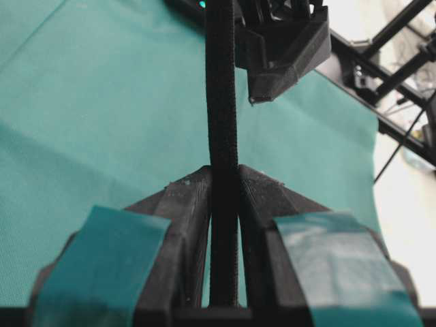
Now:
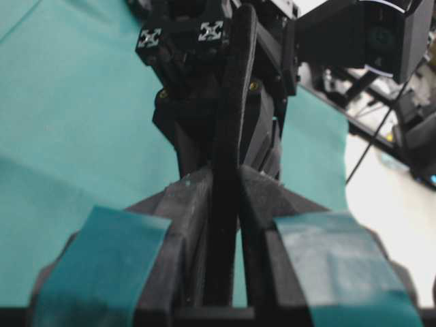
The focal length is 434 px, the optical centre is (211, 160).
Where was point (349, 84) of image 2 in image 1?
[380, 81]
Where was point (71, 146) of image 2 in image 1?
[105, 135]
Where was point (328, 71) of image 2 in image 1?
[358, 67]
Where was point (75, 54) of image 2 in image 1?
[110, 44]
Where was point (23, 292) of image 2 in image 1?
hidden
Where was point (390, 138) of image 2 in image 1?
[420, 138]
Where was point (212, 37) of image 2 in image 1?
moved
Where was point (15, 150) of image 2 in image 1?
[51, 137]
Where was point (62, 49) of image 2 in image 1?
[97, 38]
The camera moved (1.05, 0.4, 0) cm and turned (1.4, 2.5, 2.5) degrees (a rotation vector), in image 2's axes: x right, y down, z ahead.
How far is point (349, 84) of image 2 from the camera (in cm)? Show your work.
Match in image 1: (380, 81)
Lens distortion: small
With the camera's turn undone = (380, 81) rotated by (-1.4, -2.5, -2.5) degrees = (355, 86)
Shift in x = 355 - 349 = 6 px, too small to triangulate
Depth ≈ 84.8 cm
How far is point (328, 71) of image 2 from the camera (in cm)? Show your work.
Match in image 1: (358, 67)
Lens distortion: small
With the camera's turn undone = (358, 67) rotated by (-1.4, -2.5, -2.5) degrees = (333, 73)
Shift in x = 333 - 328 = 5 px, too small to triangulate
Depth ≈ 83.9 cm
